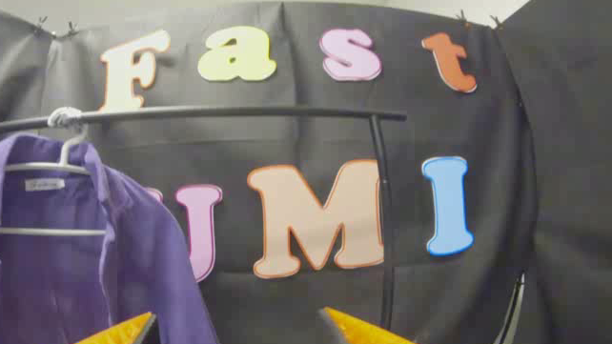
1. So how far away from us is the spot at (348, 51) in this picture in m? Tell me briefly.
Roughly 0.887 m.
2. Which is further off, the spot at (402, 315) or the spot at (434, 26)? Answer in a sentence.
The spot at (434, 26) is farther.
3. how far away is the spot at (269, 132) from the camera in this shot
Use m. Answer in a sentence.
I'd estimate 0.773 m.
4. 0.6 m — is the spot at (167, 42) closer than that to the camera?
nope
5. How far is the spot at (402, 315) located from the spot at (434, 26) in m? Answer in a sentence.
The distance is about 1.079 m.
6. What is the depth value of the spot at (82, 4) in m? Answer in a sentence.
I'd say 1.287 m.
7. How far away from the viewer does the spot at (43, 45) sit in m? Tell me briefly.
Somewhere near 0.724 m.
